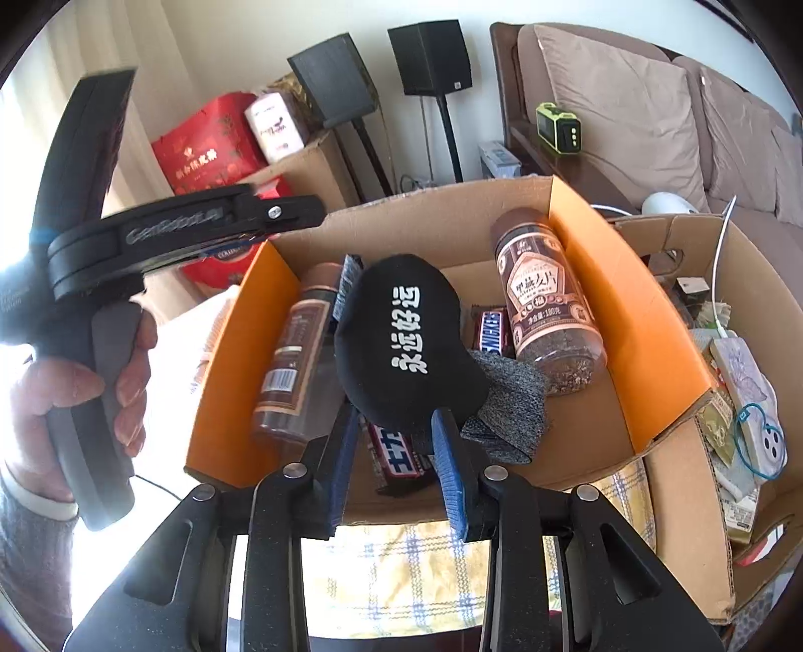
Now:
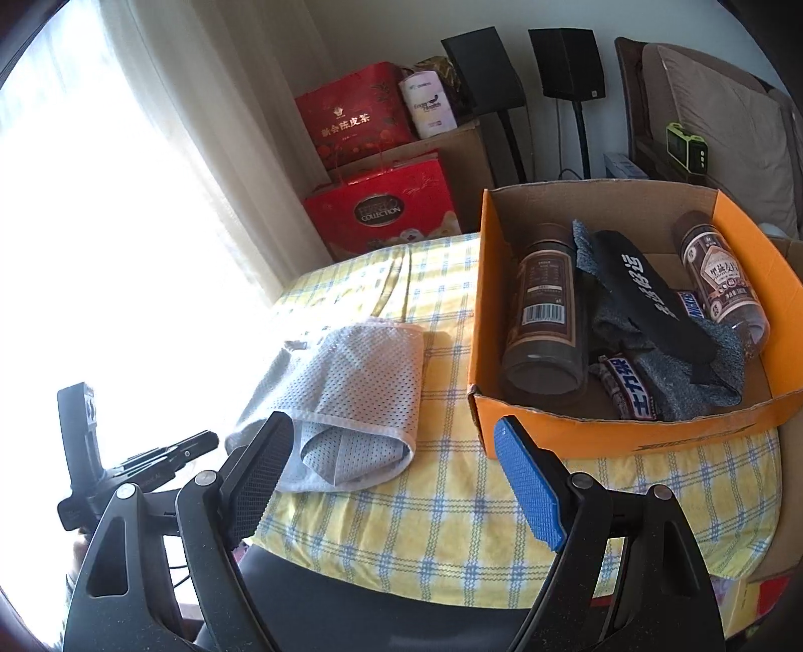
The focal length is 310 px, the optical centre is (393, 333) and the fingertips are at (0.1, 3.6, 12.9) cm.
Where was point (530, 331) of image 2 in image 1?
[261, 400]
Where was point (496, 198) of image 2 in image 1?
[279, 245]
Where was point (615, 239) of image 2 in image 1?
[393, 270]
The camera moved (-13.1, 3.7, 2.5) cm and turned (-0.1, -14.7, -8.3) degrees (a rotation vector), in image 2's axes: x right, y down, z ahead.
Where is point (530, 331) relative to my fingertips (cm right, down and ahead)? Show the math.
Match in image 1: (261, 400)
Lens distortion: too large to triangulate
Estimated depth ≈ 18.6 cm
Right of the camera ≈ 8.8 cm
Down from the camera ≈ -0.1 cm
From the fingertips = (right, down, depth) - fingertips = (8.8, -0.1, 18.6) - (0.1, 3.6, 12.9) = (8.7, -3.7, 5.7) cm
Between the fingers? no
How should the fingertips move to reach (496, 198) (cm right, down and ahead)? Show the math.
Match in image 1: (279, 245)
Lens distortion: too large to triangulate
Estimated depth ≈ 28.5 cm
Right of the camera ≈ 10.6 cm
Down from the camera ≈ -13.9 cm
From the fingertips = (right, down, depth) - fingertips = (10.6, -13.9, 28.5) - (0.1, 3.6, 12.9) = (10.5, -17.5, 15.6) cm
Between the fingers? no
